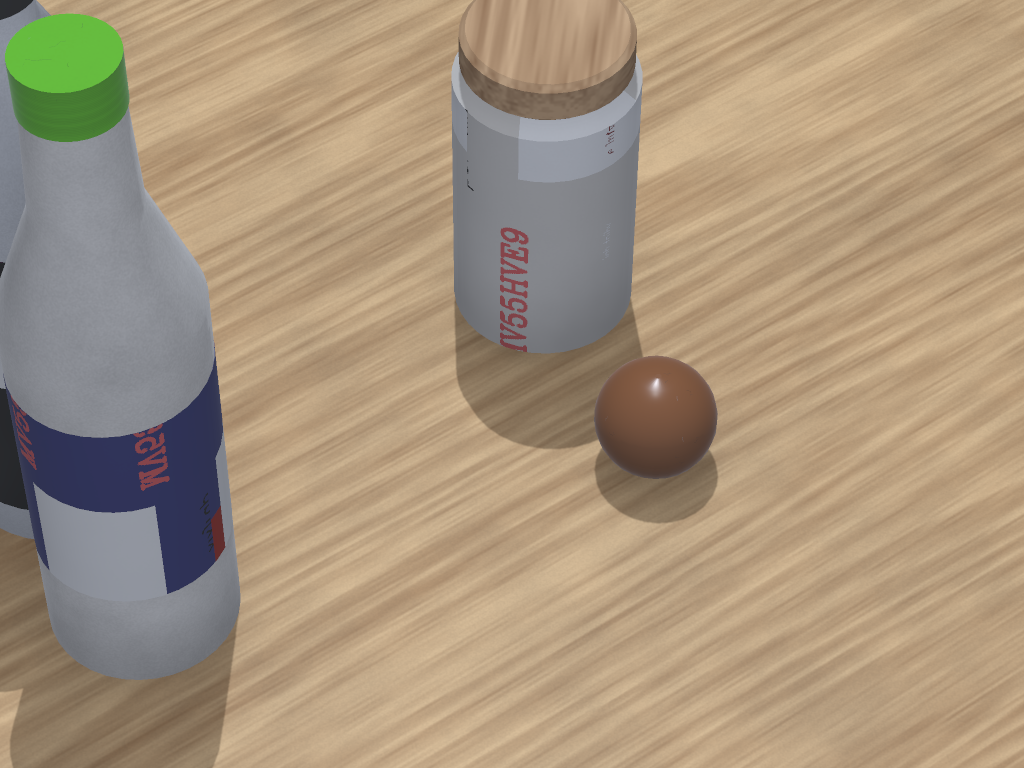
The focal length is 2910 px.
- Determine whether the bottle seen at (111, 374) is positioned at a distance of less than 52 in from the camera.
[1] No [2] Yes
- 2
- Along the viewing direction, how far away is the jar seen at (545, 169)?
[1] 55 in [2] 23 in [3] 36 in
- 3
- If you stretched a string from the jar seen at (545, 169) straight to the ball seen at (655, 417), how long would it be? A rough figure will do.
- 3 in.
